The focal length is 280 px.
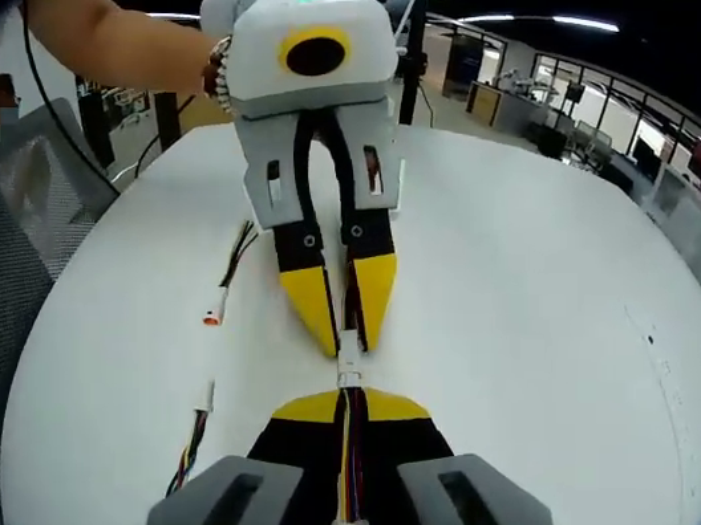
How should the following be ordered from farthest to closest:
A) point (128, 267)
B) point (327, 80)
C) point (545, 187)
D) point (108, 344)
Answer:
point (545, 187), point (128, 267), point (108, 344), point (327, 80)

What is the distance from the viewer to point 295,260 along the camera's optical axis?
0.129 meters

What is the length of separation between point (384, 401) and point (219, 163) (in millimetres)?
332

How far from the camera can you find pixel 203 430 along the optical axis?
0.104 m

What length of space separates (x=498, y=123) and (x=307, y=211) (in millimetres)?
4422

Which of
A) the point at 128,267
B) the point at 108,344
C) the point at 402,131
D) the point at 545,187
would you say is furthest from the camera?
the point at 402,131

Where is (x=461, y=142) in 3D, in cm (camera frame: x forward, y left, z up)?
(46.8, -20.9, 22.8)

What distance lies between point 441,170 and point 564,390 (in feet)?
0.969

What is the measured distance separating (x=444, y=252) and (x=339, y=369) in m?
0.132

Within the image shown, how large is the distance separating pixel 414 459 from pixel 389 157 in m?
0.129

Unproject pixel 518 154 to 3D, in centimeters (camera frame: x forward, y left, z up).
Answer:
(49.2, -35.9, 23.4)

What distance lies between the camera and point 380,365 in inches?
5.60

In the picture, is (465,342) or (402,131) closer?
(465,342)

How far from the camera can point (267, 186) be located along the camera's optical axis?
0.425 ft

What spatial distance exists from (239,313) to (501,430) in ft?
0.541

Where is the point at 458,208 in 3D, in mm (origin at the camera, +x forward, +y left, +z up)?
(271, -111, 56)

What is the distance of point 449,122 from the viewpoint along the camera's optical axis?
307.0 centimetres

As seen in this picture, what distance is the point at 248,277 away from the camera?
0.179m

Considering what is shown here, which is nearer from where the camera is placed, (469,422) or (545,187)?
(469,422)

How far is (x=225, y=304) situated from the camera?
16.1 centimetres

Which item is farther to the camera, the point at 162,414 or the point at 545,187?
the point at 545,187

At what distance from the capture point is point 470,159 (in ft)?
1.307

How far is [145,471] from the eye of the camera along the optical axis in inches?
3.12
